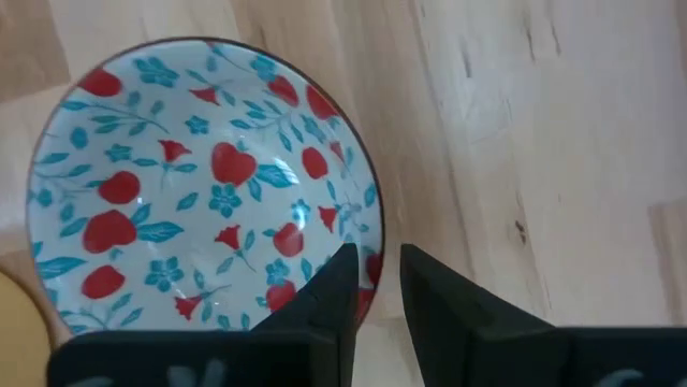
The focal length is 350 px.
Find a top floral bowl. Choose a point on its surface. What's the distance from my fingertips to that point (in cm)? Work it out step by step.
Where the fingertips would meet: at (378, 256), depth ≈ 10.9 cm
Top floral bowl: at (204, 189), depth ≈ 14.5 cm
Ahead = object depth − fingertip depth = 14.5 − 10.9 = 3.6 cm
Right of the fingertips ≈ -6.9 cm
Down from the fingertips ≈ -2.1 cm
Straight-line distance = √(ahead² + right² + down²) = √(3.6² + (-6.9)² + (-2.1)²) = 8.1 cm
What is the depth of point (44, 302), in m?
0.184
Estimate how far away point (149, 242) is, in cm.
14.3
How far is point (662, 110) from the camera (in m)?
0.143
